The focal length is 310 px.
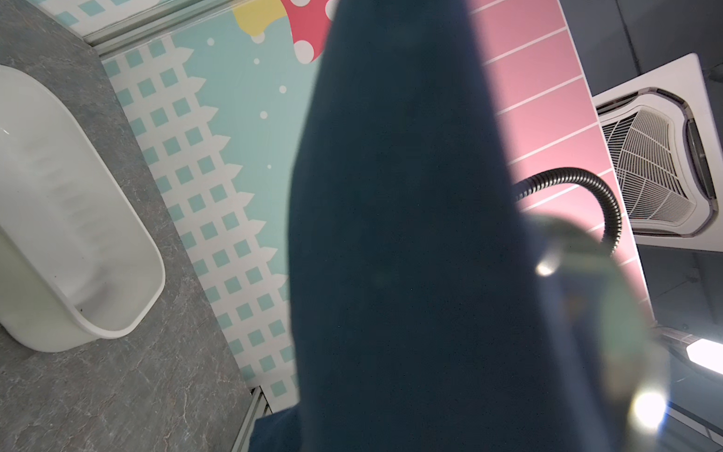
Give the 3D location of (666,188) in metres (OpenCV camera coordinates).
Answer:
(1.707, -0.194, 1.810)

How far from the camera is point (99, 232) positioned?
369mm

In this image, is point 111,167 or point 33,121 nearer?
point 33,121

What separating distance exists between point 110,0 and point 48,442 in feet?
2.140

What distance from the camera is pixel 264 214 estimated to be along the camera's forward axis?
66.9 centimetres

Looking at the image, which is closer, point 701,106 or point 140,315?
point 140,315

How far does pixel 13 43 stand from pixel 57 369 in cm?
39.0

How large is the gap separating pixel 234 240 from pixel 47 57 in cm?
38.1

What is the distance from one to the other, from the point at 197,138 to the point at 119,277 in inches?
14.23

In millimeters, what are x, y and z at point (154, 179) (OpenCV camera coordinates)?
(-432, -90, 643)

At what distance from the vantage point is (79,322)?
0.817ft

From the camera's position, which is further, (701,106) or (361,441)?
(701,106)

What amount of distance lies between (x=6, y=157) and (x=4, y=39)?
17.6 cm

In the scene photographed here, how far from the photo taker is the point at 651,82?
170.0 cm

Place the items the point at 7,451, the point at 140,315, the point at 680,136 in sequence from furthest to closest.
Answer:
the point at 680,136, the point at 140,315, the point at 7,451

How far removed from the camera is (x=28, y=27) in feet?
1.401

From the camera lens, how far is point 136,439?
1.073 feet

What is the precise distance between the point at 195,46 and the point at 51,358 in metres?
0.594

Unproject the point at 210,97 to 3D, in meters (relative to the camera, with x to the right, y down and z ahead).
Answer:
(-0.316, -0.251, 0.653)

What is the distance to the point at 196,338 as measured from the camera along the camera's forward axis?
20.43 inches

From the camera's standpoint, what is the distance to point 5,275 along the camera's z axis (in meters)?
0.230

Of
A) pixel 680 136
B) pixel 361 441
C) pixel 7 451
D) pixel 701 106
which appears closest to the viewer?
pixel 361 441

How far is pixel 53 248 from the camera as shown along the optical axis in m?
0.323
